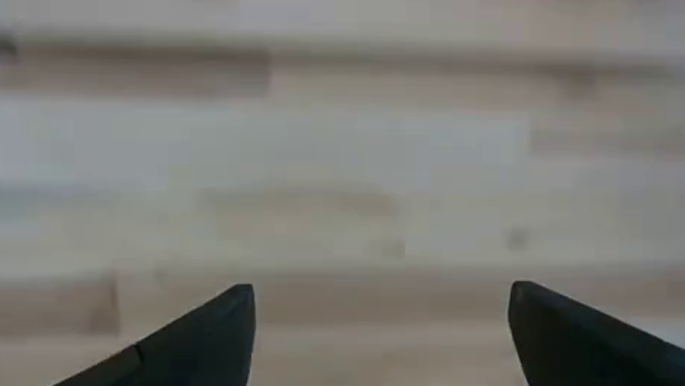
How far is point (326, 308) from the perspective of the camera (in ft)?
0.919

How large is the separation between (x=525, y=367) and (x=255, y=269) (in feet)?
0.637

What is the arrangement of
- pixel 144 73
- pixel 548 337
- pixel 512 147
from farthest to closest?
pixel 512 147, pixel 144 73, pixel 548 337

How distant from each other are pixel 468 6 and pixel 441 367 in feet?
0.686

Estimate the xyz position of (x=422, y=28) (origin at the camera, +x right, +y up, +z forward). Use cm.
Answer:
(3.5, 7.2, 21.7)

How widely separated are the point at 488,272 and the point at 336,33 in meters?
0.170

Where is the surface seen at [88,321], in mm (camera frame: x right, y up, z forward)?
(-142, -72, 261)

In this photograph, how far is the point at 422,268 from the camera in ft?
0.934

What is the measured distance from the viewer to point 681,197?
0.302m

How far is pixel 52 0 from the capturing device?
7.96 inches

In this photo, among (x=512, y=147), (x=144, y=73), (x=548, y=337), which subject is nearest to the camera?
(x=548, y=337)

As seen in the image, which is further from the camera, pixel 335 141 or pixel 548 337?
pixel 335 141

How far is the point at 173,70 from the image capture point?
247 millimetres

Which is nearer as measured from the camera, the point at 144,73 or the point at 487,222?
the point at 144,73

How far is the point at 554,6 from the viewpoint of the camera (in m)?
0.224

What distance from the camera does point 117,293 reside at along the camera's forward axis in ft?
0.854

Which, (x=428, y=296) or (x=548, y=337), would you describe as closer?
(x=548, y=337)

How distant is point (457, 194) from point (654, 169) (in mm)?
128

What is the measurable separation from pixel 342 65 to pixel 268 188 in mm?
77

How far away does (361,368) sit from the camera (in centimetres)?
29.0

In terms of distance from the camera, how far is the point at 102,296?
0.851 feet

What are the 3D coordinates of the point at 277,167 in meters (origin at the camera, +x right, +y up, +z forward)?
(-0.036, 0.013, 0.263)

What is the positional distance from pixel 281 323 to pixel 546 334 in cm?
20.9
